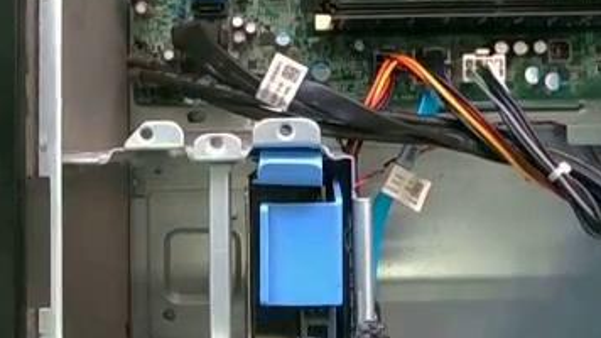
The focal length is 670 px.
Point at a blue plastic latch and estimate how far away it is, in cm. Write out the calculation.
Position in the image: (301, 254)
Endpoints: (301, 203), (301, 306)
Size in pixels = 306 - 203 = 103 px
Physical size ≈ 2.6 cm
Distance = focal length × physical size / size in pixels = 670 × 2.6 / 103 = 16.9 cm
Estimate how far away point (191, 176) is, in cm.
32.3
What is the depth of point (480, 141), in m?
0.261
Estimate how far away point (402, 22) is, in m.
0.293
